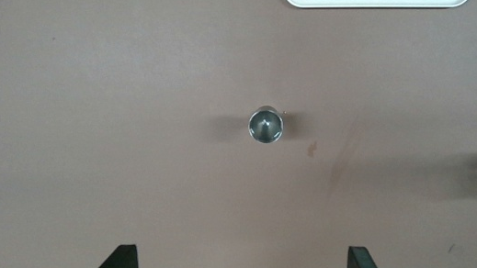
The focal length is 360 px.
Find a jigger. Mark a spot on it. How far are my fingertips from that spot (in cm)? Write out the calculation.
Where the fingertips would meet: at (242, 267), depth ≈ 16.4 cm
Jigger: at (266, 125), depth ≈ 50.5 cm
Forward = object depth − fingertip depth = 50.5 − 16.4 = 34.1 cm
Right of the fingertips ≈ 1.3 cm
Down from the fingertips ≈ -7.4 cm
Total distance = √(forward² + right² + down²) = √(34.1² + 1.3² + (-7.4)²) = 34.9 cm
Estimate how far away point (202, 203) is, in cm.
63.0
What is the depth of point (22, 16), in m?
0.585
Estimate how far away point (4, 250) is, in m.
0.645
